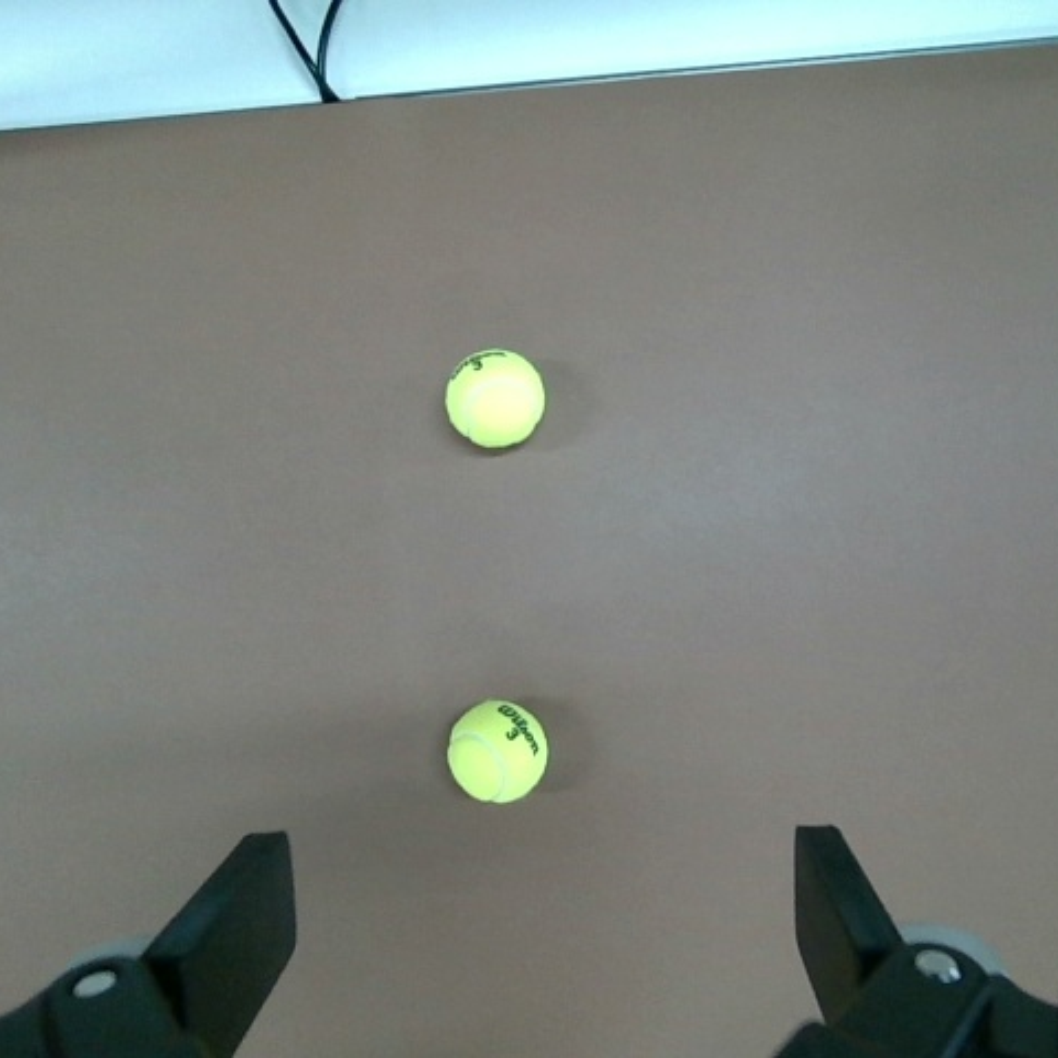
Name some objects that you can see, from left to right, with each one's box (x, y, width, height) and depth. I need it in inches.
yellow tennis ball: [445, 348, 99, 99], 22.5 in
yellow tennis ball: [447, 699, 102, 106], 22.1 in

